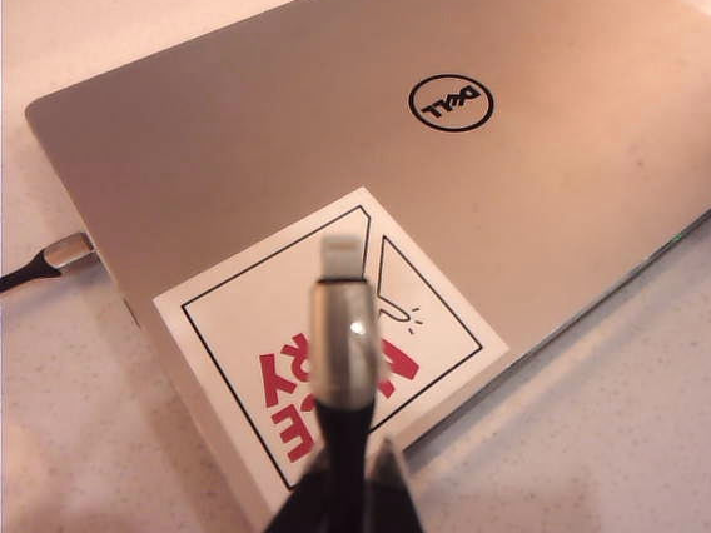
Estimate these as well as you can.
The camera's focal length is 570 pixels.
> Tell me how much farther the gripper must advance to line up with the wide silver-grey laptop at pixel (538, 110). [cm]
19.8
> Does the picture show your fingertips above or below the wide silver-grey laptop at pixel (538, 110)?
Below
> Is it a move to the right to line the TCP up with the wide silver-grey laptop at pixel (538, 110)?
Yes
